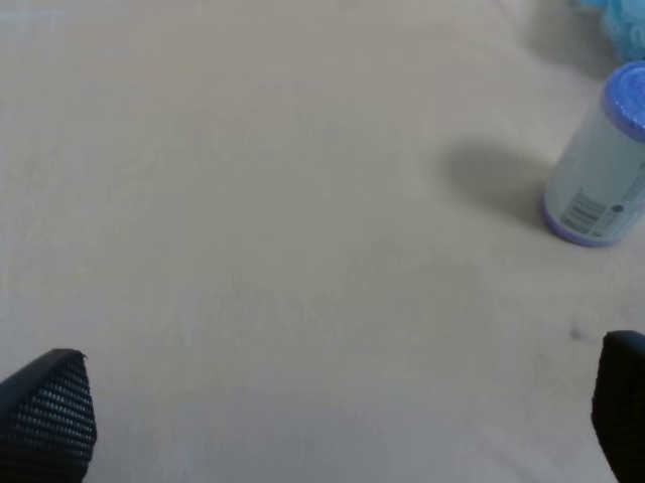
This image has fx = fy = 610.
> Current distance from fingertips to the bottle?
Approx. 12.7 in
